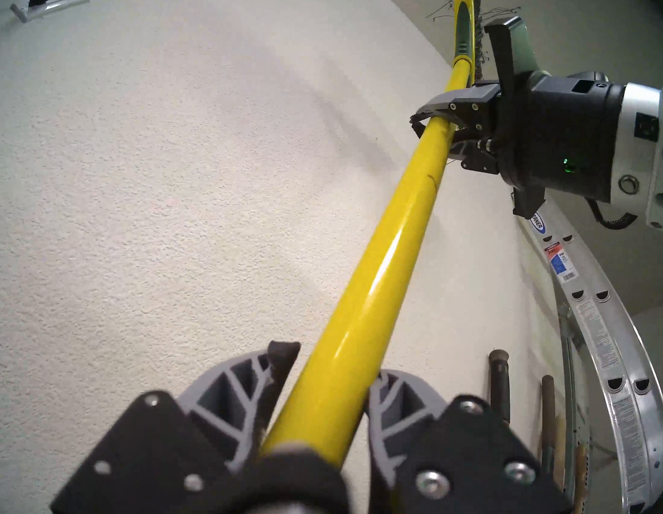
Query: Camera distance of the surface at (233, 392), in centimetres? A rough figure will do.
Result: The depth is 9 centimetres.
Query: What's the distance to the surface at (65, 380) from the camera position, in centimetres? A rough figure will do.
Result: That's 18 centimetres.
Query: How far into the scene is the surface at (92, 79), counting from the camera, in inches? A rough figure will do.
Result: Approximately 11 inches.
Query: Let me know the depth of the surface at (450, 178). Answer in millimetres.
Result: It's about 873 millimetres away.
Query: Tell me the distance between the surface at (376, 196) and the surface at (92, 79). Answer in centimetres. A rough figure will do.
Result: About 47 centimetres apart.
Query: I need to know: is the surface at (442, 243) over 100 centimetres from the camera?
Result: No.
